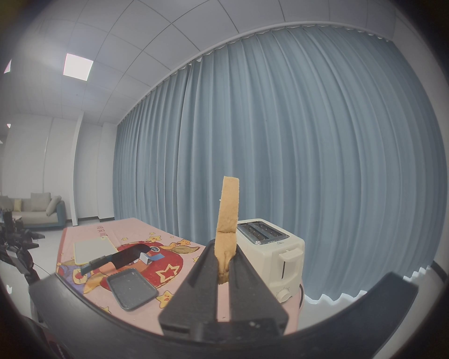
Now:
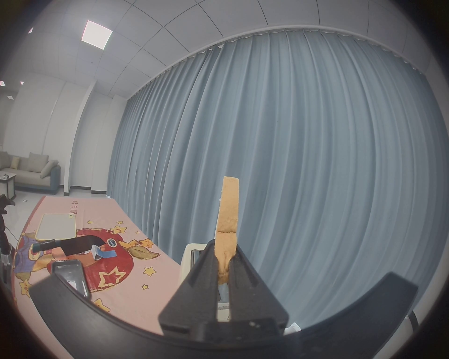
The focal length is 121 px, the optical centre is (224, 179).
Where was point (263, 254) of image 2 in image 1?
hidden
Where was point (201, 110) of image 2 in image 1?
[197, 123]
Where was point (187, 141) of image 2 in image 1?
[190, 152]
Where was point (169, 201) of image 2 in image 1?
[184, 210]
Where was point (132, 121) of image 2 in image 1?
[128, 144]
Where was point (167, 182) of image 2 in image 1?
[179, 193]
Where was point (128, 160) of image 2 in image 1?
[133, 182]
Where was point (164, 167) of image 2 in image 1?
[173, 180]
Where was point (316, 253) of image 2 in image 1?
[324, 222]
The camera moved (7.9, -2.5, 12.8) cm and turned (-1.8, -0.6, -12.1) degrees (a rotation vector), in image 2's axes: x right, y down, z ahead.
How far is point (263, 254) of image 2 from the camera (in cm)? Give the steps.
In image 1: hidden, so can't triangulate
Estimated depth ≈ 67.4 cm
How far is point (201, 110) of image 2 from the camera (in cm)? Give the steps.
In image 1: (197, 123)
Lens distortion: too large to triangulate
Estimated depth ≈ 103.0 cm
